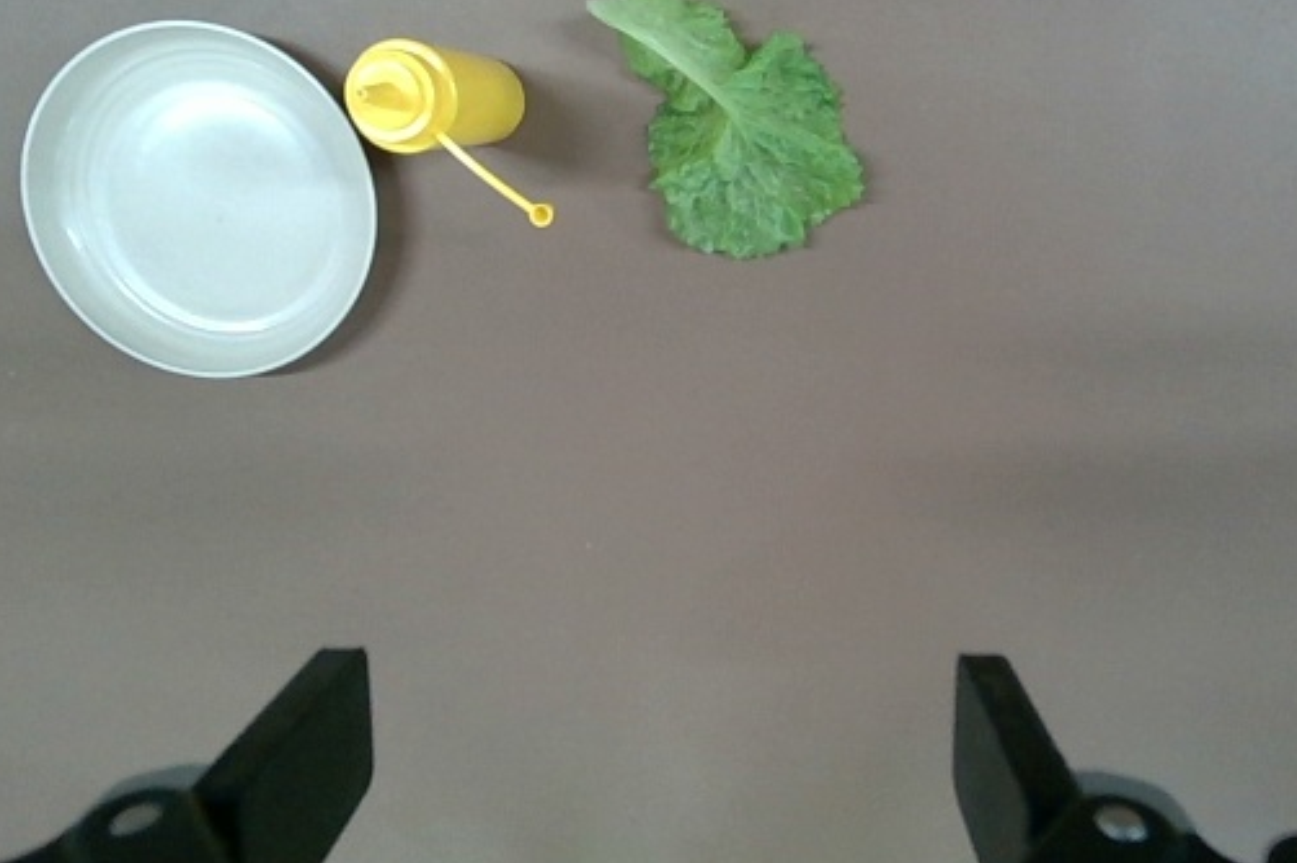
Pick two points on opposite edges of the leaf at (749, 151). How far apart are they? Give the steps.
Actual size ~ 14.2 cm
Edges: (696, 1), (785, 249)
Size in the image = sqrt((785 - 696)**2 + (249 - 1)**2) = 263 px
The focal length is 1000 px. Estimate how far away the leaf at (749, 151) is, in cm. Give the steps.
Depth = focal length * actual size / size in the image = 1000 * 14.2 / 263 = 54.0 cm
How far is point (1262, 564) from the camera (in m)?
0.606
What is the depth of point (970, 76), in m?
0.549
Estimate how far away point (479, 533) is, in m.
0.613
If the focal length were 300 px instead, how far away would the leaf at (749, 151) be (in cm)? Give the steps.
Depth = focal length * actual size / size in the image = 300 * 14.2 / 263 = 16.2 cm
